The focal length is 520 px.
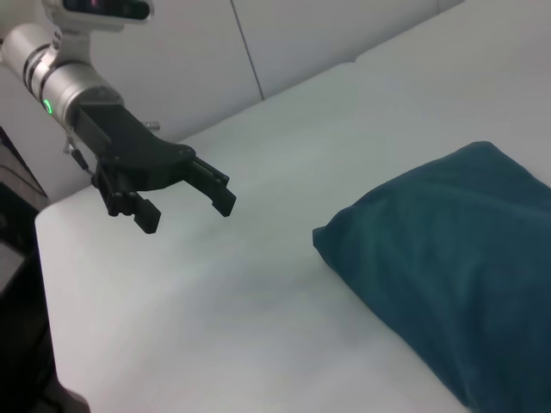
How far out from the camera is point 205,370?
46.8cm

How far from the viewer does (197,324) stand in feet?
1.709

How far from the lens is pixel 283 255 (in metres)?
0.565

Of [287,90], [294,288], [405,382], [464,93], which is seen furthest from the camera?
[287,90]

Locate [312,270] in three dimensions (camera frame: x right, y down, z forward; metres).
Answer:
(0.032, 0.064, 0.528)

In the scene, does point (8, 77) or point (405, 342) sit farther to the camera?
point (8, 77)

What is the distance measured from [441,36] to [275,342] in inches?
26.93

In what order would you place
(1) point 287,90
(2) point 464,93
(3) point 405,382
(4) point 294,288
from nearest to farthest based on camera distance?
(3) point 405,382 → (4) point 294,288 → (2) point 464,93 → (1) point 287,90

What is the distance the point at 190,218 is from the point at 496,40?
0.558 meters

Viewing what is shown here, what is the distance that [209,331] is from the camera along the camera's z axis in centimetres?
50.7

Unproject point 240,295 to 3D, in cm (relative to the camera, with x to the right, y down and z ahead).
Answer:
(-4.2, 9.0, 53.5)

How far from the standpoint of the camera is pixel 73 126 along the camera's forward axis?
469mm

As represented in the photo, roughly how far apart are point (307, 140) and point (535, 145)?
0.305 metres

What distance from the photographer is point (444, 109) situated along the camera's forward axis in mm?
711

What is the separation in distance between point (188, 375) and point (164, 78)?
544 millimetres

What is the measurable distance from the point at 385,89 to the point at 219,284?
440 millimetres

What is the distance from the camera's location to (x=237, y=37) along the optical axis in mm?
879

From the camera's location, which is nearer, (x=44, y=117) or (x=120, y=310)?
(x=120, y=310)

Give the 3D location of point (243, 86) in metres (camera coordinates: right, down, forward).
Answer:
(-0.067, -0.216, 0.926)

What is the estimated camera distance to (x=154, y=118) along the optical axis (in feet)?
2.898

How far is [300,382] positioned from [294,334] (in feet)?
0.171

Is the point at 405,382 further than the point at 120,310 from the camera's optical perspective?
No

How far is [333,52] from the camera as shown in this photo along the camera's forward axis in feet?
3.203
